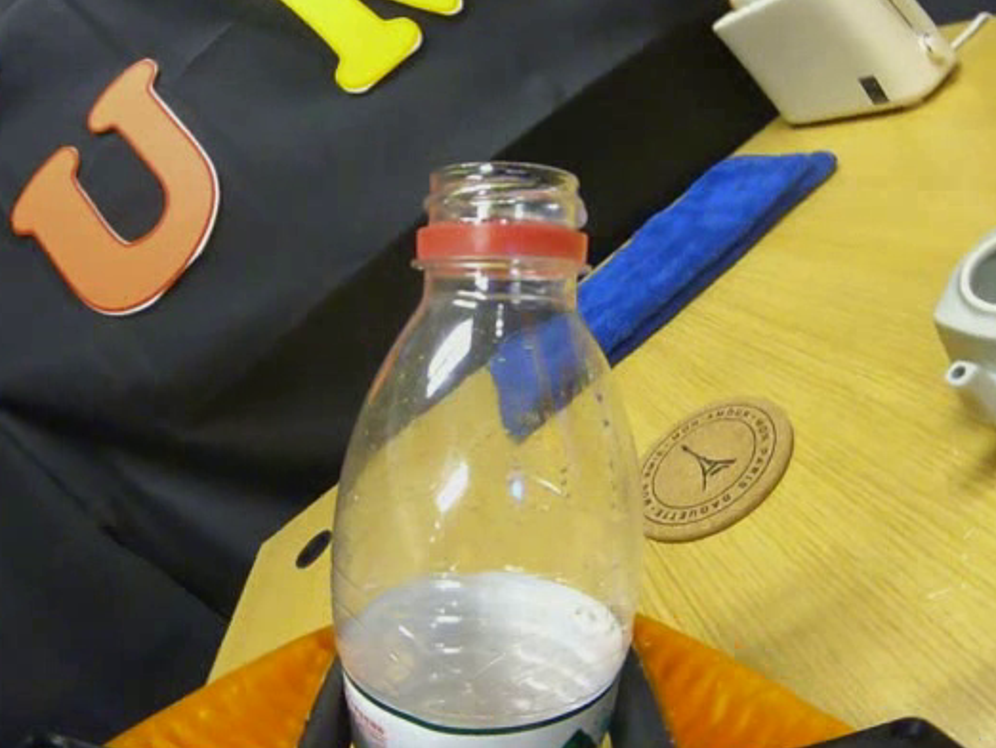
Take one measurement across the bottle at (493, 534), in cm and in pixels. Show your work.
Physical span ≈ 5.3 cm
Opposite edges: (332, 534), (640, 534)
Span in the image = 640 - 332 = 308 px
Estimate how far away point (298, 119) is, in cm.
55.7
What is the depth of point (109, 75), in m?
0.534
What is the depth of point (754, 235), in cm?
40.8
